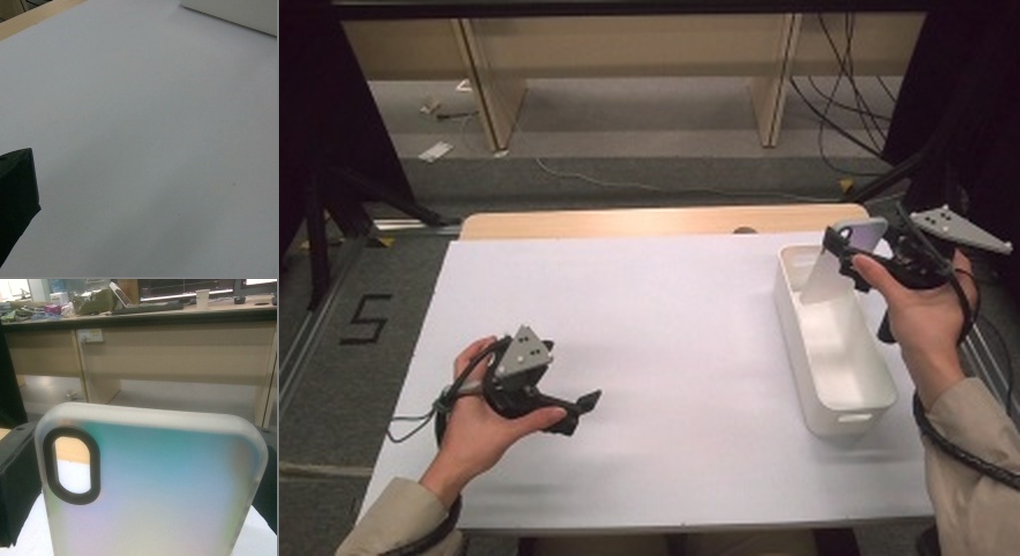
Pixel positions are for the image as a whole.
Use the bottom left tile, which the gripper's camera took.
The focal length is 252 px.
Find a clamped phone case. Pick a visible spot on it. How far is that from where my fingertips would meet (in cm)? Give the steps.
Where the fingertips would meet: pixel (135, 432), depth ≈ 11.2 cm
Clamped phone case: pixel (154, 481), depth ≈ 7.7 cm
Forward = object depth − fingertip depth = 7.7 − 11.2 = -3.5 cm
Right of the fingertips ≈ 0.3 cm
Down from the fingertips ≈ 1.3 cm
Distance = √(forward² + right² + down²) = √((-3.5)² + 0.3² + 1.3²) = 3.7 cm
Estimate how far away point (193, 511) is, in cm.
8.1
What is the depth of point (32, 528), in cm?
34.5
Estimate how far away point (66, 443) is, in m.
0.553
